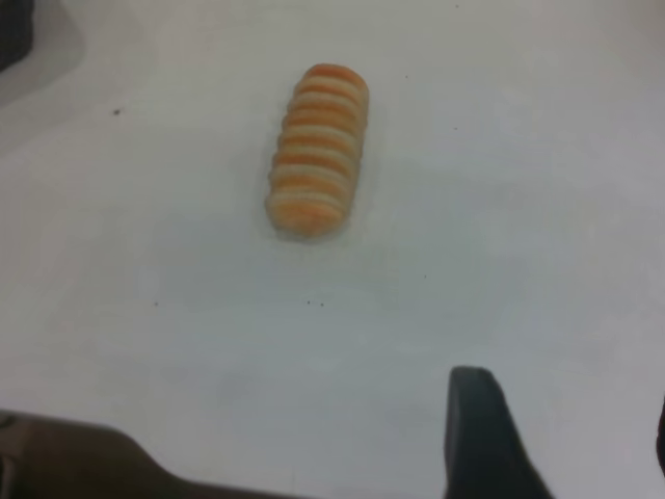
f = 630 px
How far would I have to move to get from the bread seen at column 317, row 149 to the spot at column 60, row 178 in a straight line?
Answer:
0.202 meters
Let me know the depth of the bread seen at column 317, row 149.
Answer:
0.457 meters
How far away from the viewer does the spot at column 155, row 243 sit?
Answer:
0.468 meters
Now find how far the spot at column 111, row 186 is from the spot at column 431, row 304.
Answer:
0.259 meters
